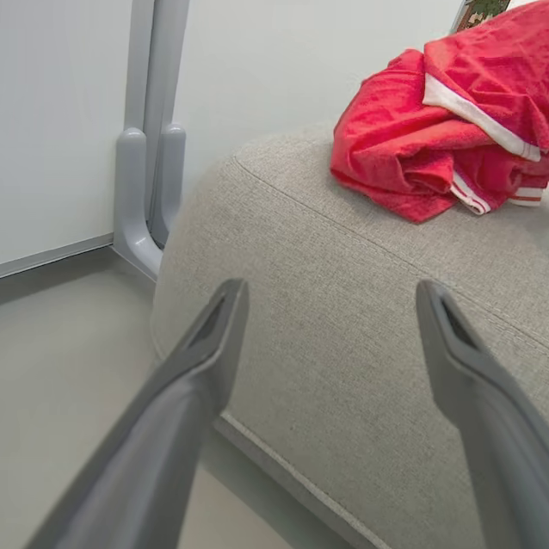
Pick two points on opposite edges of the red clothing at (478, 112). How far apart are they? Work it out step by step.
Physical span ≈ 14.2 cm
Edge pixels: (465, 30), (495, 207)
Apparent span = √((495 - 465)² + (207 - 30)²) = 180 px
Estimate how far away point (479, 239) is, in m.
0.313
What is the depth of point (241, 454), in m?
0.507
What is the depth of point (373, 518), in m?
0.348
